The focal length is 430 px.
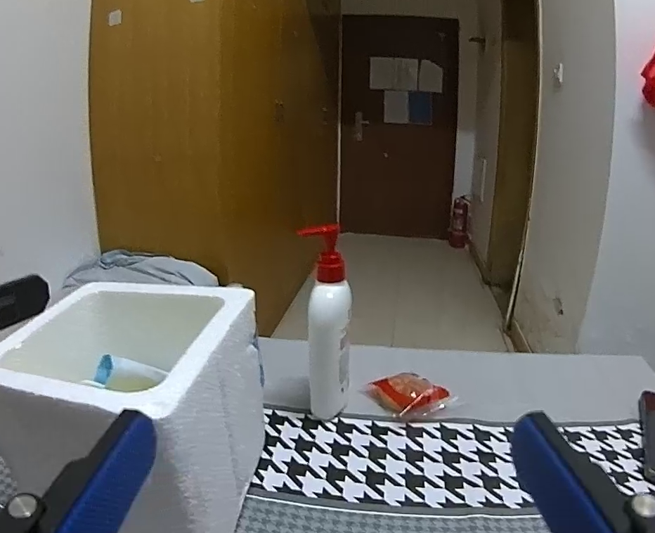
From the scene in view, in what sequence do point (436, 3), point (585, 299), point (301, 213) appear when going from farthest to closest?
1. point (436, 3)
2. point (301, 213)
3. point (585, 299)

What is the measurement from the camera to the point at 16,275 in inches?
45.86

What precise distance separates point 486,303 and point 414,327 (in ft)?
2.016

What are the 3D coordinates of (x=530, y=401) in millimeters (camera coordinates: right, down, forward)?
(241, 157, 450)

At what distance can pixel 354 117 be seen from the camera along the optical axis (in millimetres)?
3736

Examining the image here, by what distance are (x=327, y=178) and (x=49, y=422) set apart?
3379 millimetres

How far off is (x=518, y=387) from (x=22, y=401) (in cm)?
50.9

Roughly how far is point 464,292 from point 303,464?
2538 millimetres

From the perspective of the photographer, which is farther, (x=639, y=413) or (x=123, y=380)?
(x=639, y=413)

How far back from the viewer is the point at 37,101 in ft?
3.806

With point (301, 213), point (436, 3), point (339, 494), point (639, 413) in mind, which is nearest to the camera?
point (339, 494)

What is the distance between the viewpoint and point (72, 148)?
138.5 cm

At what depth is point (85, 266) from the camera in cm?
153.0

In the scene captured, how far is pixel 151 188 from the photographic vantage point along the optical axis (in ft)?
4.947

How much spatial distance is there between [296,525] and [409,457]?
0.133m

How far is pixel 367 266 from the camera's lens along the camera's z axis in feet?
10.573

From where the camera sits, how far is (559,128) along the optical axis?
1542 mm

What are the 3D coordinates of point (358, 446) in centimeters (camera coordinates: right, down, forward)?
(3.0, 17.6, 39.6)

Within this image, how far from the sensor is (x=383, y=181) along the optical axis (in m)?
3.877

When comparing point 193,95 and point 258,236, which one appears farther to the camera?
point 258,236

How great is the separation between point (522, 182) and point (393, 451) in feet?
8.533

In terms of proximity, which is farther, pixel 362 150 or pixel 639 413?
pixel 362 150

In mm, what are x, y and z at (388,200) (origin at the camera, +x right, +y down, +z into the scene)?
(565, -615, 3923)
